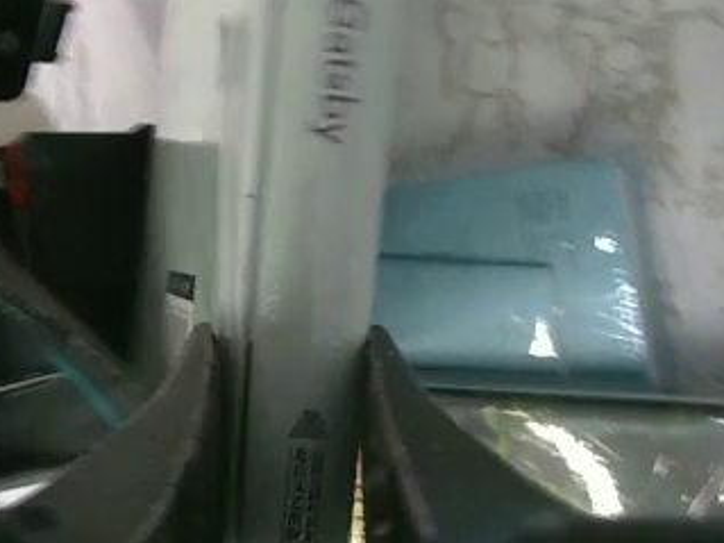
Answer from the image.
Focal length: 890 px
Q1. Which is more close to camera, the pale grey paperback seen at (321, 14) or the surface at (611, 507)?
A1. The pale grey paperback seen at (321, 14) sits closer.

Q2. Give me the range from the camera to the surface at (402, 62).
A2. Approximately 27.2 centimetres.

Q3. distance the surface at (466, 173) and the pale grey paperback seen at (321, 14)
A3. The distance is about 15.3 centimetres.

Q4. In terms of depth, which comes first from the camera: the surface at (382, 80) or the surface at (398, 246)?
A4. The surface at (382, 80) sits closer.

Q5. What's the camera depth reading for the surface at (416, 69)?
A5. Depth: 26.9 centimetres.

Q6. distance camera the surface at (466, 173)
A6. Somewhere near 26.7 centimetres.

